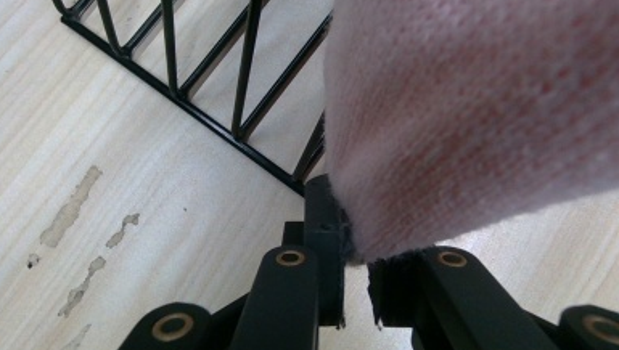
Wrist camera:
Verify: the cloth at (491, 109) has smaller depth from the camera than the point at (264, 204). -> Yep.
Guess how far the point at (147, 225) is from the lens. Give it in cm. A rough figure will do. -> 15cm.
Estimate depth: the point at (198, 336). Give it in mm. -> 55mm.
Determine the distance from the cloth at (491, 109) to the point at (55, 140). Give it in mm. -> 173mm.
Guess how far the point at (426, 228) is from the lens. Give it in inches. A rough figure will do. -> 3in.
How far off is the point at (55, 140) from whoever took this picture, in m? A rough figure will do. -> 0.15m.
